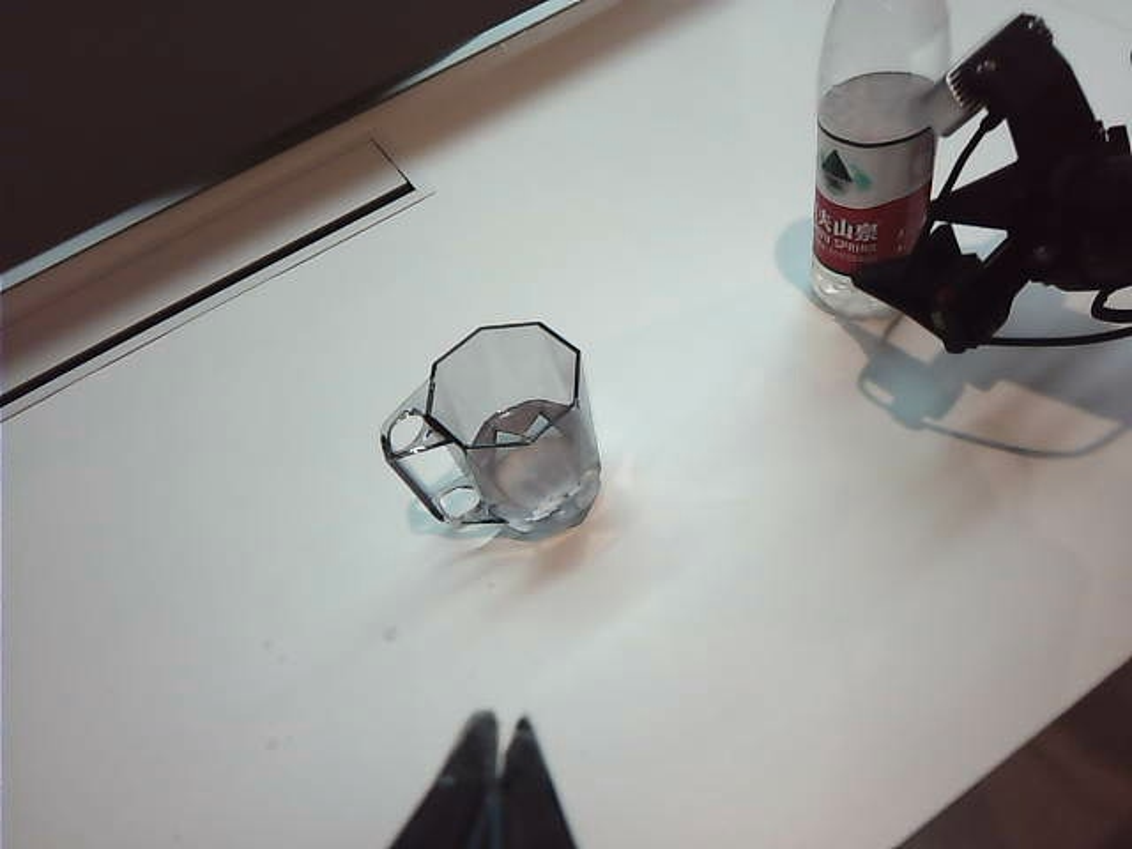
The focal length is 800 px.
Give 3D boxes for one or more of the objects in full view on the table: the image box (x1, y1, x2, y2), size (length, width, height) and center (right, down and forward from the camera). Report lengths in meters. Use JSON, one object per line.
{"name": "clear glass mug", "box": [380, 322, 601, 534], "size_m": [0.143, 0.078, 0.105], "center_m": [-0.050, 0.008, 0.441]}

